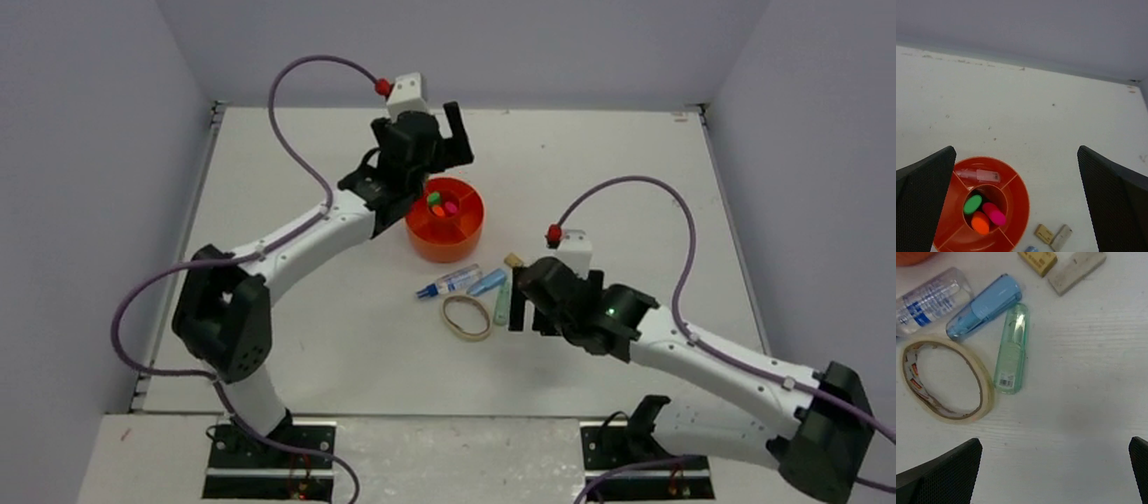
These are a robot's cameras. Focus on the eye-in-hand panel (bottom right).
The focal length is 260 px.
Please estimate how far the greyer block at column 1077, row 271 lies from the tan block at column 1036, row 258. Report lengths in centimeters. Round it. ~4cm
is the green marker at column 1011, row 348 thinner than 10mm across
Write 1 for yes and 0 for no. 0
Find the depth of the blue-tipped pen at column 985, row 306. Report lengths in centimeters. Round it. Looks like 24cm.
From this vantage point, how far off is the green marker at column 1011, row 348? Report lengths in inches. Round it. About 9in from the camera.
